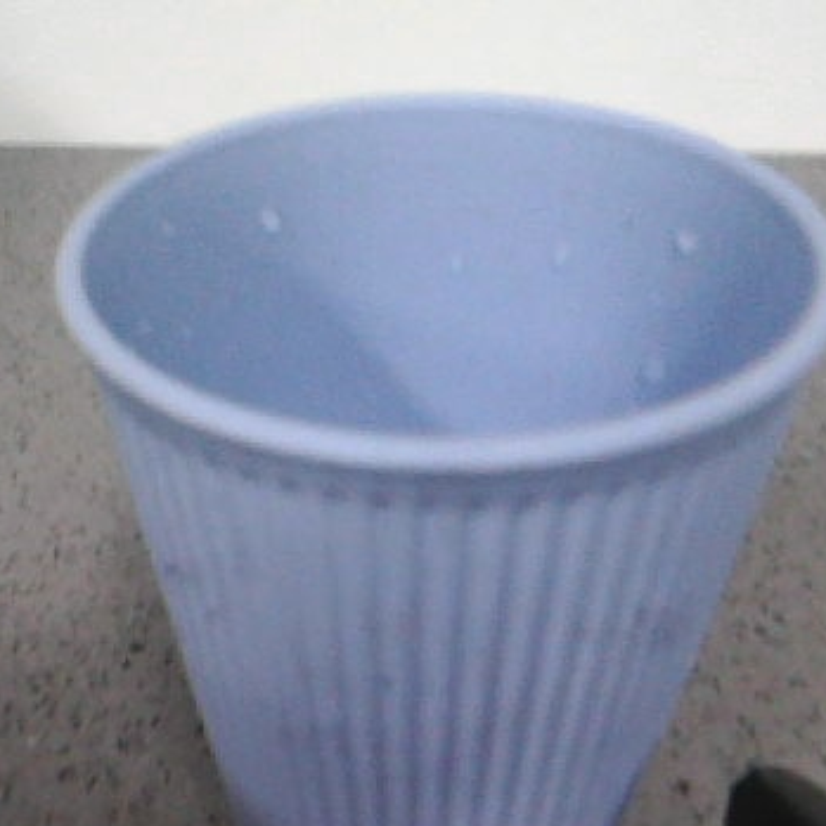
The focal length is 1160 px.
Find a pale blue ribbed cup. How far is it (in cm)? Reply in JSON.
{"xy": [453, 360], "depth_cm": 16.1}
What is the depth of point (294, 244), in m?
0.151
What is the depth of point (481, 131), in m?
0.153
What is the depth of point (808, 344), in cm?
10.6
